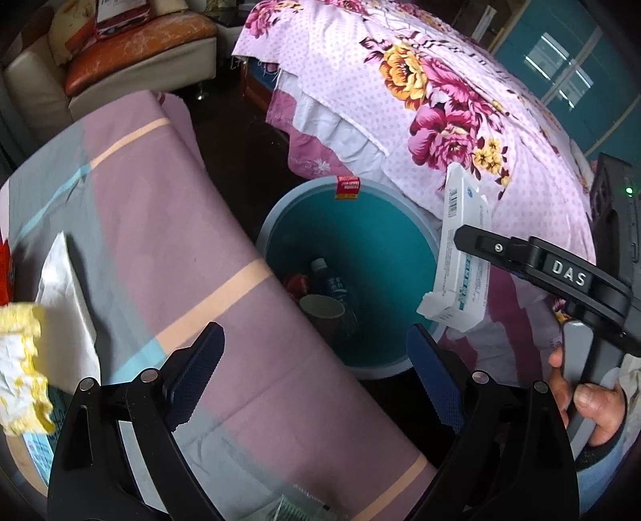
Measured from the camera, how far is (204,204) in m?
0.18

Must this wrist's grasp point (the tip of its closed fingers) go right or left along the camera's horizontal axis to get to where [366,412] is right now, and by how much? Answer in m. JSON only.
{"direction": "right", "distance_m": 0.039}

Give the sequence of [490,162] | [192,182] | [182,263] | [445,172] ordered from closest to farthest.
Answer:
1. [182,263]
2. [192,182]
3. [490,162]
4. [445,172]

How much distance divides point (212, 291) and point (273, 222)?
0.11m

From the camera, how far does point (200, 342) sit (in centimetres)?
9.0

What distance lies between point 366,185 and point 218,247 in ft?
0.68

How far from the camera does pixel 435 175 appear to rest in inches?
12.91

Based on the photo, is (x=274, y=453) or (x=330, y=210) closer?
(x=274, y=453)

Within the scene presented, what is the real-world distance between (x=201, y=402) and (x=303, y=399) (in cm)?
6.9

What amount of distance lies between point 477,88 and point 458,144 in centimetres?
13.5

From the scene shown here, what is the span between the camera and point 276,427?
13.4 centimetres

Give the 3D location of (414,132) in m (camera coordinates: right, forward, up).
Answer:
(0.142, 0.293, 0.181)

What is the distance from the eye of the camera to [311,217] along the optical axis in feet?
1.05

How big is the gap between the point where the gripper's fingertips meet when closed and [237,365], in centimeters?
6.1

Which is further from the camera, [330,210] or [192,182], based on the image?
[330,210]

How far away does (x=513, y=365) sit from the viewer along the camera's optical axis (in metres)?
0.34

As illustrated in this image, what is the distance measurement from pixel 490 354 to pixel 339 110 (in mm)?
569

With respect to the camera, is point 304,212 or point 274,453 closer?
point 274,453

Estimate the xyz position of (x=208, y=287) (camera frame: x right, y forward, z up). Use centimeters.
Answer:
(-7.3, 15.8, -1.8)

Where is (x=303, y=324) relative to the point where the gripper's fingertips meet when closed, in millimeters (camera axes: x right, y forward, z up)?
(-7, 36, -9)

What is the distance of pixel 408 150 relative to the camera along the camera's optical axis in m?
0.32

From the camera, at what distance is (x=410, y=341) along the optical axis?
0.11 meters

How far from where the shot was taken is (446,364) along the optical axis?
7.7 centimetres

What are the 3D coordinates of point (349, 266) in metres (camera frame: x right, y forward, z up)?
(0.063, 0.431, -0.010)

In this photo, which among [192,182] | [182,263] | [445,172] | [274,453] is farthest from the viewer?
[445,172]

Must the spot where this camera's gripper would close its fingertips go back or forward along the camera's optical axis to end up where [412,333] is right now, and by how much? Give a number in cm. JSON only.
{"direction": "back", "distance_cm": 2.4}

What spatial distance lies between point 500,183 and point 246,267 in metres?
0.33
